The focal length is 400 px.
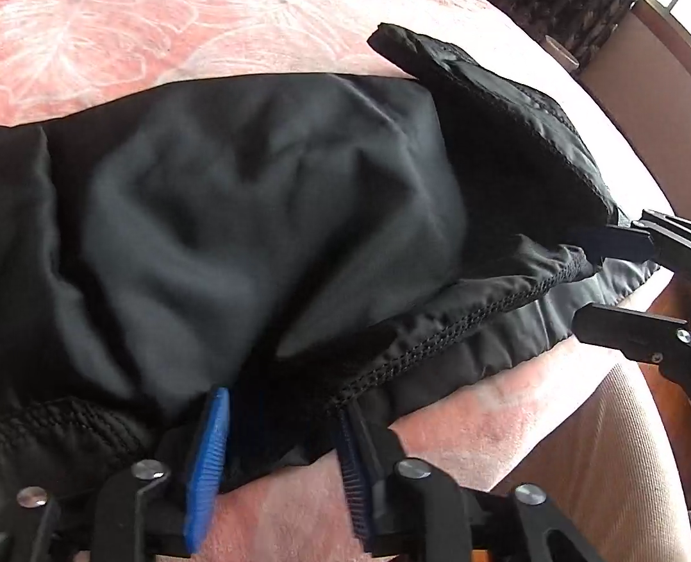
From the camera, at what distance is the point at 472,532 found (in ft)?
0.218

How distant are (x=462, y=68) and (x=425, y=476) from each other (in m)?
0.209

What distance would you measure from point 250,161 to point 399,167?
6.2cm

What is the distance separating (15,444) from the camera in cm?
7.7

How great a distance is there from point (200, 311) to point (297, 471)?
71 millimetres

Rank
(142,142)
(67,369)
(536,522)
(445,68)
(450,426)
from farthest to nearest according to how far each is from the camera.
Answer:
(445,68), (450,426), (142,142), (67,369), (536,522)

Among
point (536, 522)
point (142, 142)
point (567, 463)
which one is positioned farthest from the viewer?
point (567, 463)

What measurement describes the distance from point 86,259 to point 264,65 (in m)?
0.226

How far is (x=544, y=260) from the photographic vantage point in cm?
15.7

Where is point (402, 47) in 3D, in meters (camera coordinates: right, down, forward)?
(0.039, -0.135, 0.199)

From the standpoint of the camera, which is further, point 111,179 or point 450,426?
point 450,426

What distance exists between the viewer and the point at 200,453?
78 mm

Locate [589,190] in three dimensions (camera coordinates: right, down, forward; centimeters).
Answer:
(12.8, -4.6, 17.1)

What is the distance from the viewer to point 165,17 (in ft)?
0.830

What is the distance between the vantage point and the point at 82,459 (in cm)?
8.5

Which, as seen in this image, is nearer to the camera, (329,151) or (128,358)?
(128,358)

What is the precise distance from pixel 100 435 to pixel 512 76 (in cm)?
55.3

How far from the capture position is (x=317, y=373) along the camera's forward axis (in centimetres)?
12.2

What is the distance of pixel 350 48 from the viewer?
1.013ft

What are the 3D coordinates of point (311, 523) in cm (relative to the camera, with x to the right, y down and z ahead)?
(-0.9, 9.1, 12.7)

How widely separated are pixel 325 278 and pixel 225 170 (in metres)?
0.051

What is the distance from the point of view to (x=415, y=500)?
0.071m

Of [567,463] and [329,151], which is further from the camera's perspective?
[567,463]
